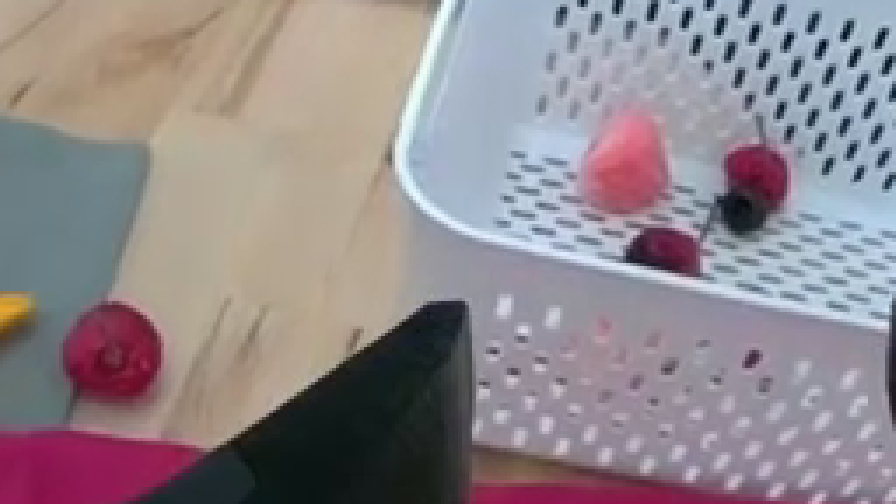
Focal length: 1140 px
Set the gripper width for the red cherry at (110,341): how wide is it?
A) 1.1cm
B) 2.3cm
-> B)
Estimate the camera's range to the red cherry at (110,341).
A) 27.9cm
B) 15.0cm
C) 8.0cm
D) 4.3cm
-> A)
